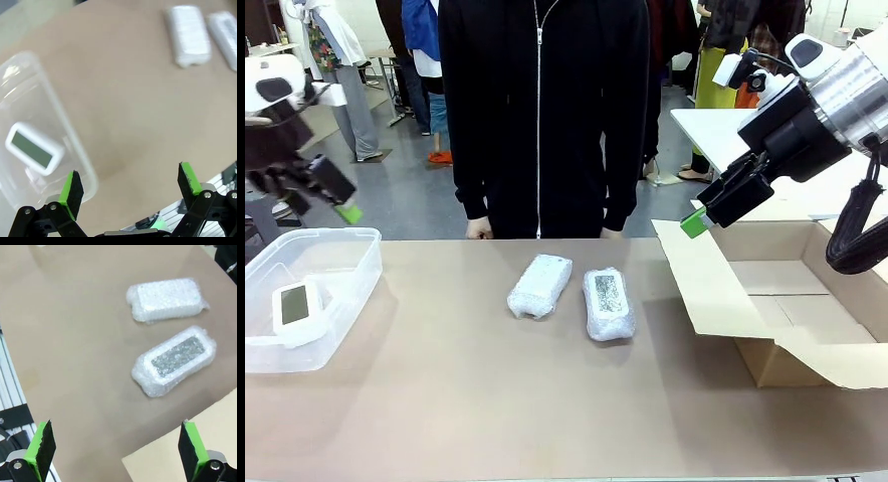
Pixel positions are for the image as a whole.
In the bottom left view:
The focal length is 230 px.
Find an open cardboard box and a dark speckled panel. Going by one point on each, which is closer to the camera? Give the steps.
Open cardboard box: pixel (230, 439), depth ~ 30.4 cm
Dark speckled panel: pixel (176, 360), depth ~ 42.1 cm
Depths: 30.4 < 42.1
Closer to the camera: open cardboard box
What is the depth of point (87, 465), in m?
0.42
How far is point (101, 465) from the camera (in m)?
0.42
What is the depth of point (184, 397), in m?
0.45
